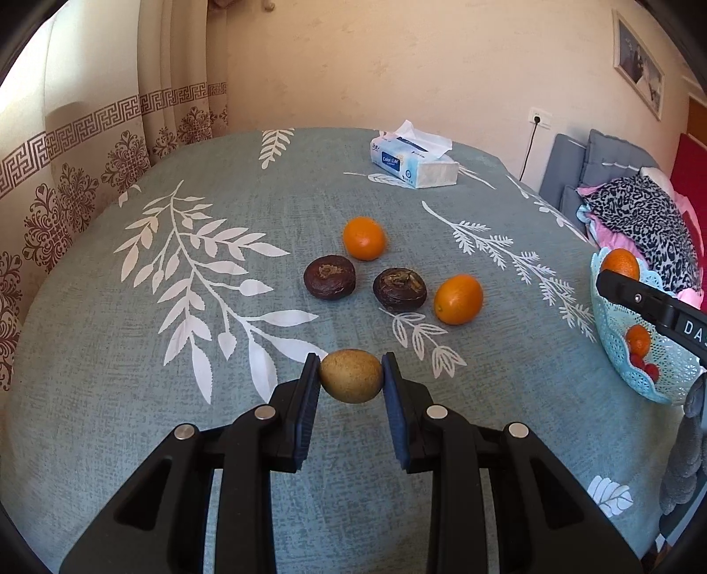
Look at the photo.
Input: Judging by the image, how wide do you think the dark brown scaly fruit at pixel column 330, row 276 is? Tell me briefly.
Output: Something like 1.5 inches.
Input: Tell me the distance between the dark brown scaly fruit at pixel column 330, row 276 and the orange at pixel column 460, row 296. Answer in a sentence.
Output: They're about 3.9 inches apart.
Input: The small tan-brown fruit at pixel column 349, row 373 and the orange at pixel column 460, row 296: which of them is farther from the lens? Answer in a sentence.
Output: The orange is further away.
